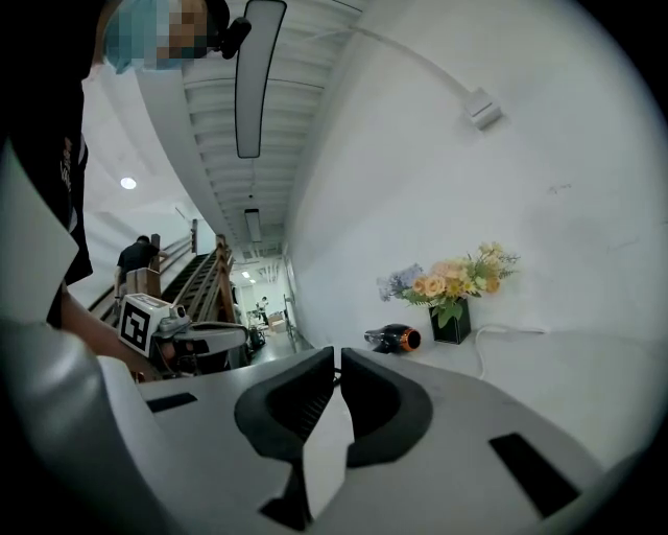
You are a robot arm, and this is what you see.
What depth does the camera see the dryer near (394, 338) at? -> 0.407 m.
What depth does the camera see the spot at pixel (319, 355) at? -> 0.097 m.
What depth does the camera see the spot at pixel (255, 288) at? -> 4.264 m.
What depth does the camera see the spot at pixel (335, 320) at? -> 1.497 m.
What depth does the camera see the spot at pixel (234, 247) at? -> 3.714 m.
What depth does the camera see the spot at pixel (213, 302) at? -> 2.042 m.
